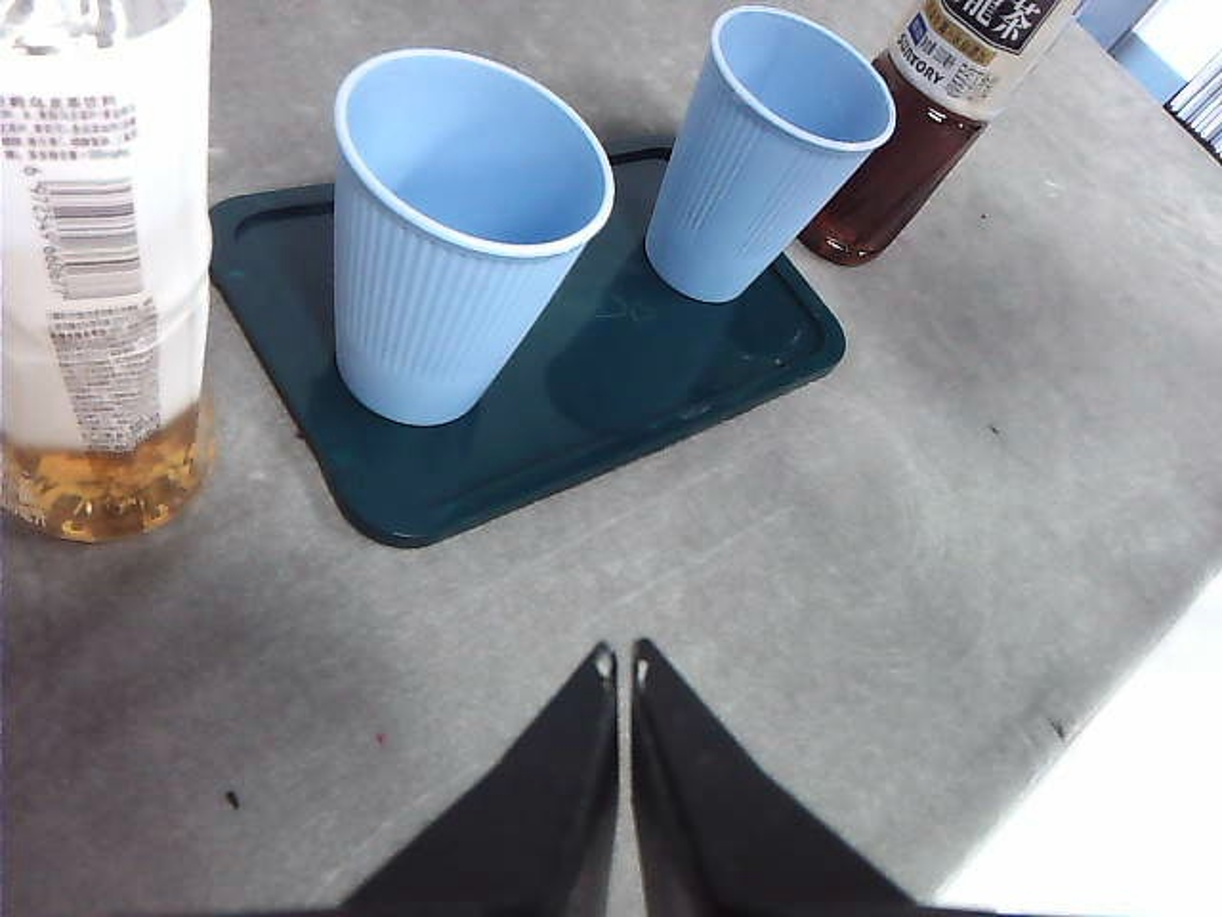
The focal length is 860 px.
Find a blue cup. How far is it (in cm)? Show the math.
Location: (728, 205)
Edge pixels: (692, 101), (814, 214)
Size in pixels = √((814 − 692)² + (214 − 101)²) = 166 px
Actual size ≈ 7.0 cm
Distance from the camera = focal length × actual size / size in pixels = 860 × 7.0 / 166 = 36.3 cm
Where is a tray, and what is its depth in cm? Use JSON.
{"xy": [631, 363], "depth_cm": 38.5}
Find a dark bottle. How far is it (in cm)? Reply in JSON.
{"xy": [957, 58], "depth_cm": 39.3}
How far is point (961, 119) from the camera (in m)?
0.413
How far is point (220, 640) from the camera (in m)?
0.266
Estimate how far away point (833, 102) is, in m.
0.387
